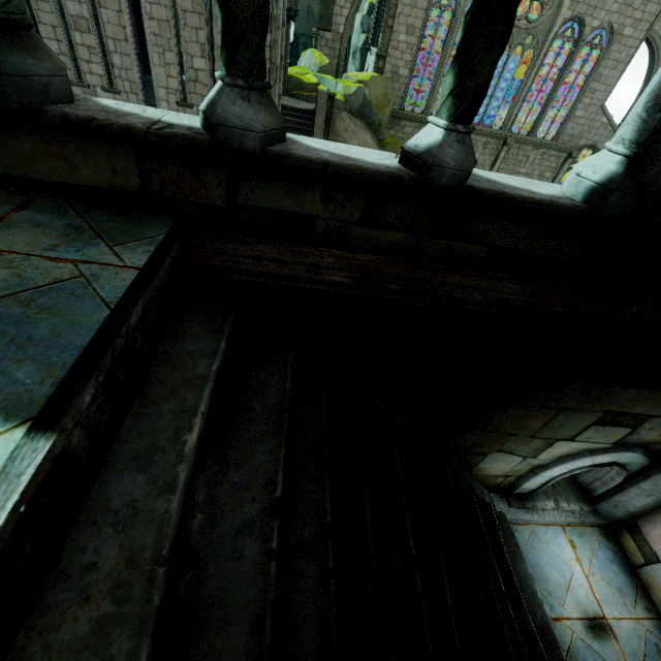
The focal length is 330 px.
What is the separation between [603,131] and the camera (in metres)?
26.0

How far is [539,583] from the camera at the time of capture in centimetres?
362

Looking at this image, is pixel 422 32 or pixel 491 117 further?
pixel 491 117

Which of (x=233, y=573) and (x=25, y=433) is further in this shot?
(x=233, y=573)

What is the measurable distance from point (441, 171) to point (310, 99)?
72.5 feet

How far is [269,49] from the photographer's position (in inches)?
401

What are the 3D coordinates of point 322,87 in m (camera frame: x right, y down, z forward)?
(-0.48, -14.93, 20.28)

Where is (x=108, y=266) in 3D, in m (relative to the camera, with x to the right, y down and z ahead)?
(-0.86, -0.25, 1.29)

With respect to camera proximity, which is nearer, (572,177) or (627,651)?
(572,177)

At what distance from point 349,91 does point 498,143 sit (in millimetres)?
13652

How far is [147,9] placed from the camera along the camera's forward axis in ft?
31.9

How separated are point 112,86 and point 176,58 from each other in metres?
2.51

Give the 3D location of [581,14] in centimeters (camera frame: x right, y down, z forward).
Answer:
(1617, -2029, 2125)

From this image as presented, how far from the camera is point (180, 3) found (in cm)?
962

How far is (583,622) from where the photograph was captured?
11.3 feet

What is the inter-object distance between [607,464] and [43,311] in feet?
16.1

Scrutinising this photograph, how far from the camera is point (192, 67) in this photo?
35.0ft

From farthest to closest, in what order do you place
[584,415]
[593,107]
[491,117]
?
[491,117]
[593,107]
[584,415]

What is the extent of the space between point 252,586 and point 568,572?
4.42 m

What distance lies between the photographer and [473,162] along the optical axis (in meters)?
1.62

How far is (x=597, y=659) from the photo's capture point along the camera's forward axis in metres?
3.23

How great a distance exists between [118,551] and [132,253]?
1.07 meters

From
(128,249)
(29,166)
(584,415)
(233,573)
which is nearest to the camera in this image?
(233,573)
